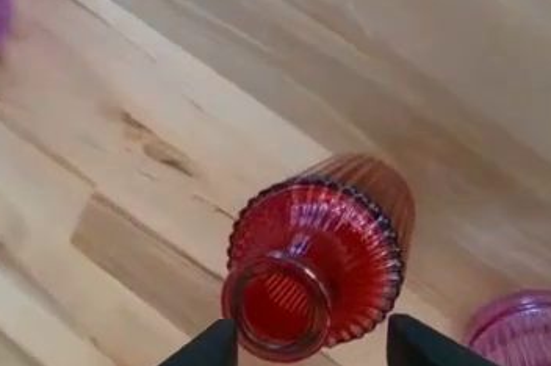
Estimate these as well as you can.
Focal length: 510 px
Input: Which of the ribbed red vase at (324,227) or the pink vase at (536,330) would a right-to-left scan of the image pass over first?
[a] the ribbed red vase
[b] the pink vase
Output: [b] the pink vase
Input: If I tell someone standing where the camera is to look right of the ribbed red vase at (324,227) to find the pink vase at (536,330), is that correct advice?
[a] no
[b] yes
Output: [b] yes
